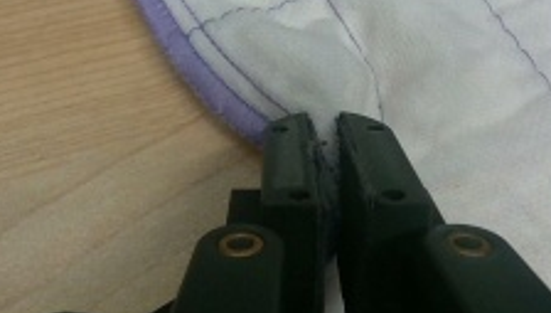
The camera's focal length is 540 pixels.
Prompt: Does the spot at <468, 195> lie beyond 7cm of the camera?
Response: yep

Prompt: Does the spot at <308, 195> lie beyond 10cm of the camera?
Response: nope

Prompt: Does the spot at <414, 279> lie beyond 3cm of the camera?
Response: yep

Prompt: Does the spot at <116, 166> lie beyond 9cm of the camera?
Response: yep

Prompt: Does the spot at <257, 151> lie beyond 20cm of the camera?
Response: nope

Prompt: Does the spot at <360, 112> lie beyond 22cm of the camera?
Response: nope

